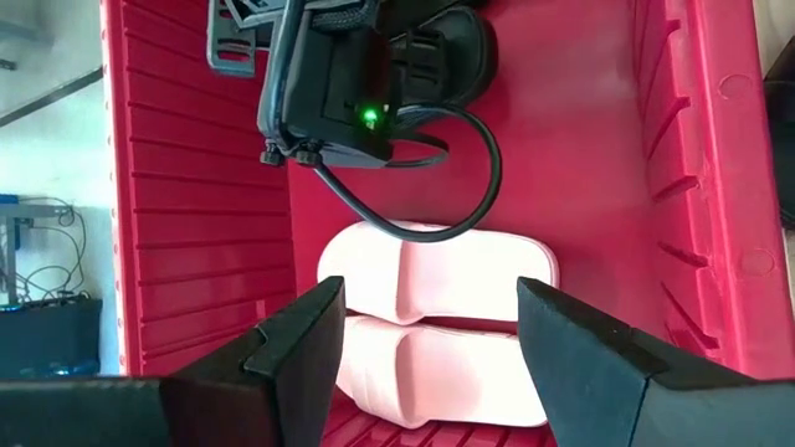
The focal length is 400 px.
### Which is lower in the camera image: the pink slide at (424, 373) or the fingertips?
The pink slide at (424, 373).

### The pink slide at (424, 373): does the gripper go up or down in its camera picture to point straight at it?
Down.

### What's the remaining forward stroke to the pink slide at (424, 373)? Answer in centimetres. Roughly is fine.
17 centimetres.

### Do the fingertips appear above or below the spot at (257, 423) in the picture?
Above.

